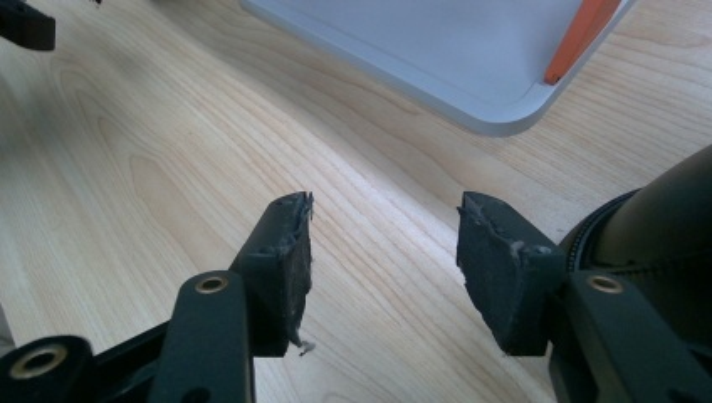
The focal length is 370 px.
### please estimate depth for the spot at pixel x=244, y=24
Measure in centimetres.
26.2 cm

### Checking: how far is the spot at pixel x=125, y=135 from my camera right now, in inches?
10.3 in

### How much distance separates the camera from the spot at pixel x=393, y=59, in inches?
7.6 in

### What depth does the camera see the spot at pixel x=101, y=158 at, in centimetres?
26.0 cm

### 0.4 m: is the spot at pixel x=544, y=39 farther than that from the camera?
Nope

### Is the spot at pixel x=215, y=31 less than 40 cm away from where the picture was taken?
Yep

